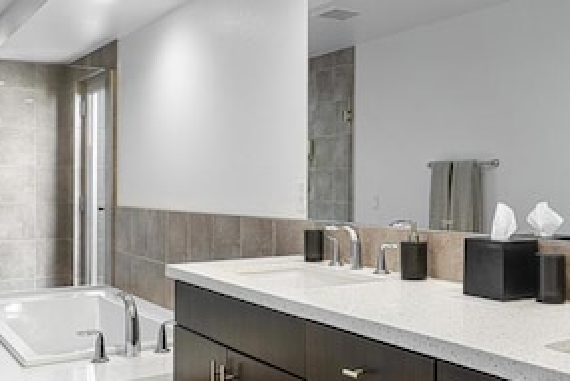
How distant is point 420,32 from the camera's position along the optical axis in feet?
7.58

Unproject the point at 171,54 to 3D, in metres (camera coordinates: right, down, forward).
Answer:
(-0.63, -0.77, 4.03)

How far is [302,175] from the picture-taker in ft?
9.48

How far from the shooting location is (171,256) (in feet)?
12.8

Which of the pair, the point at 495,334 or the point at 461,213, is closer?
the point at 495,334

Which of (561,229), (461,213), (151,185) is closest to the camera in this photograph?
(561,229)

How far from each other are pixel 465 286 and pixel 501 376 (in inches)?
27.4

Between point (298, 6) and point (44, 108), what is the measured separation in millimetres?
2942

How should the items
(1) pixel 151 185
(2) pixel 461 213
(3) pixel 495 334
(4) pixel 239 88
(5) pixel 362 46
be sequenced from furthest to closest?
(1) pixel 151 185 > (4) pixel 239 88 > (5) pixel 362 46 > (2) pixel 461 213 > (3) pixel 495 334

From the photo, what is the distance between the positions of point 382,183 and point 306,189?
456 mm

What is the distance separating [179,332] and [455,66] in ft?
4.22

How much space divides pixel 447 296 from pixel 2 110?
414 centimetres

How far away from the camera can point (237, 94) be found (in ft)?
11.0

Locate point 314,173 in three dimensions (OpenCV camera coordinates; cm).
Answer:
(12, -7, 281)

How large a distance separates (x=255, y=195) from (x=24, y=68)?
2.83 m

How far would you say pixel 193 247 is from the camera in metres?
3.67

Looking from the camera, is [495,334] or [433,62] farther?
[433,62]

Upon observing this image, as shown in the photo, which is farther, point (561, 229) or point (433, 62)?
point (433, 62)

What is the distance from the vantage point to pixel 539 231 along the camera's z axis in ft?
5.93

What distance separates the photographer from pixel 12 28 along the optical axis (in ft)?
15.1

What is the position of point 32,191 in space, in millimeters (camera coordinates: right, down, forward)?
(-1781, 10, 5138)

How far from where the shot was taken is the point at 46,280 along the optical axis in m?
5.17

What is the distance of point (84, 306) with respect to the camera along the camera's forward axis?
448 centimetres
